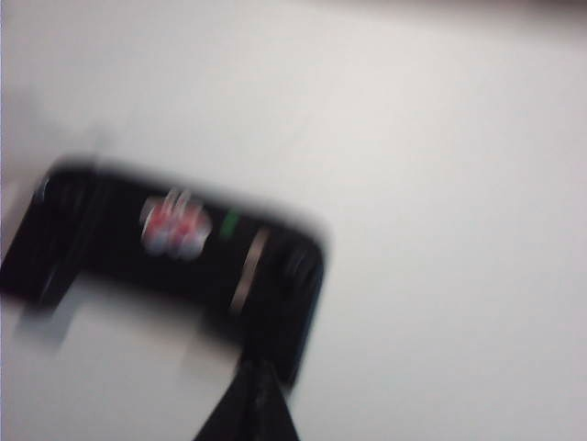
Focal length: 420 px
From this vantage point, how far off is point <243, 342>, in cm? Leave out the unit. 26.7
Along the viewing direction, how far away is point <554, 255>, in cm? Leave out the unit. 29.6
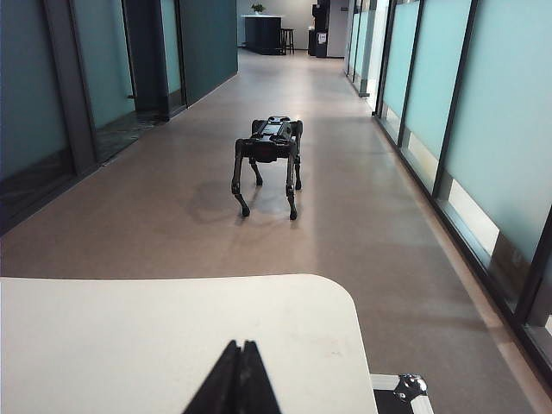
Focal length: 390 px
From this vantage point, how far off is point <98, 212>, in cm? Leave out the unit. 228.1
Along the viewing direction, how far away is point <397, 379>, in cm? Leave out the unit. 60.8
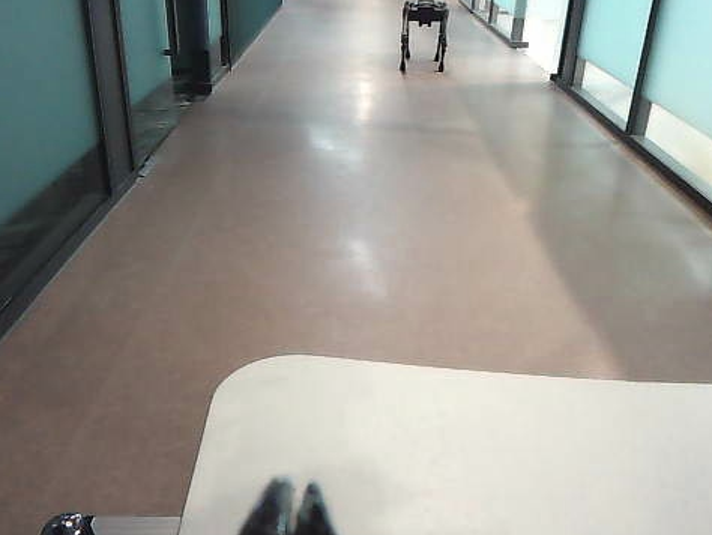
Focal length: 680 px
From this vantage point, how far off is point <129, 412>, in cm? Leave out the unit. 158.7
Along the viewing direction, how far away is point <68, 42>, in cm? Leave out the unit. 228.4
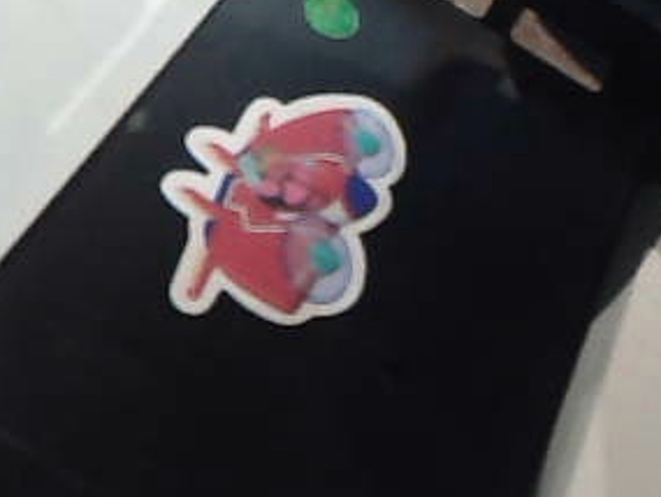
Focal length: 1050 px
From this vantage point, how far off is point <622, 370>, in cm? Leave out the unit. 21.7
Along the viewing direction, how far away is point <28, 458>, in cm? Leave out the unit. 12.7
